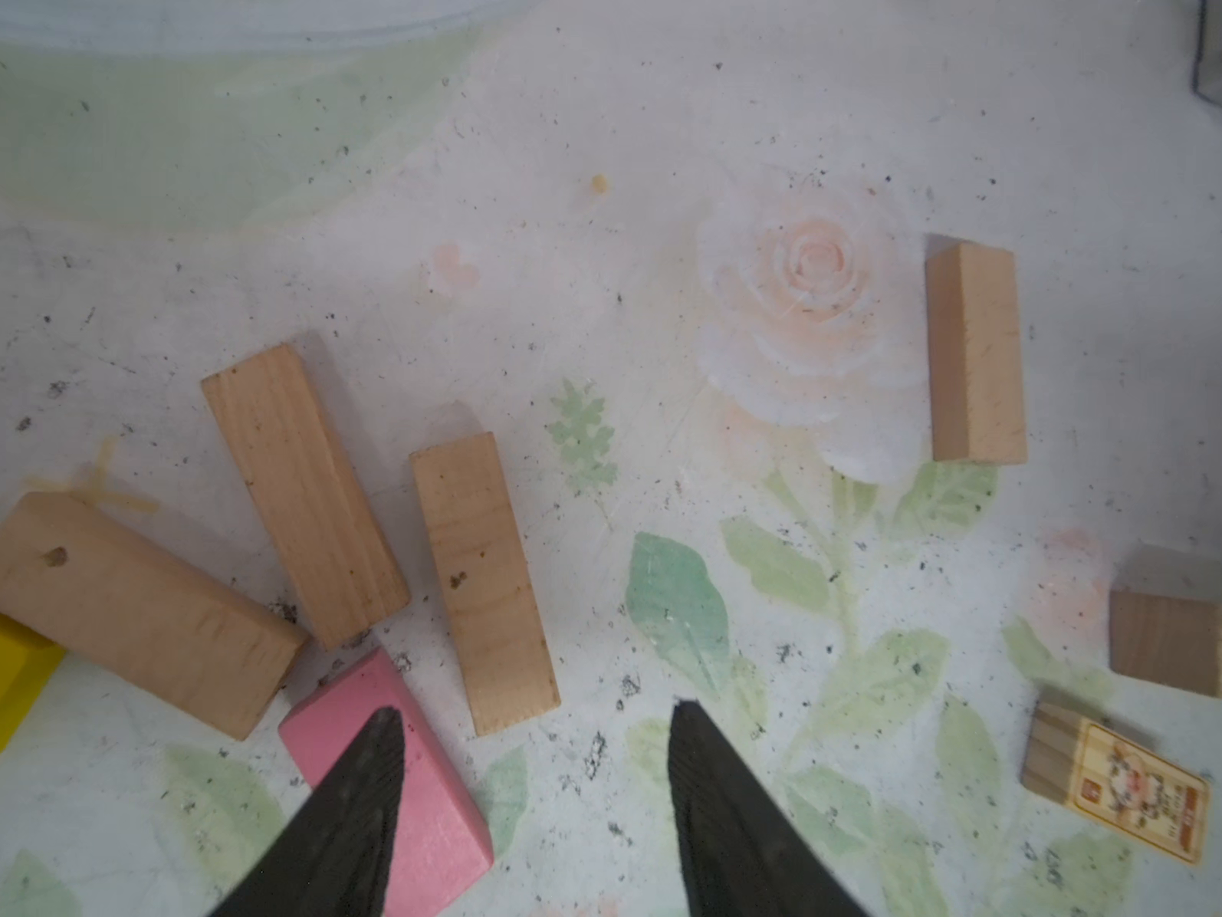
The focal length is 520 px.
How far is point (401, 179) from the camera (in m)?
0.17
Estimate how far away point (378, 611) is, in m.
0.14
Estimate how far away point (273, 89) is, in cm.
16.4
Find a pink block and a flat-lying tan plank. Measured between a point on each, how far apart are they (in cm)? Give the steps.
Pink block: pixel (443, 838), depth ≈ 13.6 cm
Flat-lying tan plank: pixel (458, 471), depth ≈ 14.7 cm
Difference across the image ≈ 8.9 cm
Depth difference = 14.7 - 13.6 = 1.1 cm
Straight-line distance = √(difference across the image² + depth difference²) = √(8.9² + 1.1²) = 9.0 cm
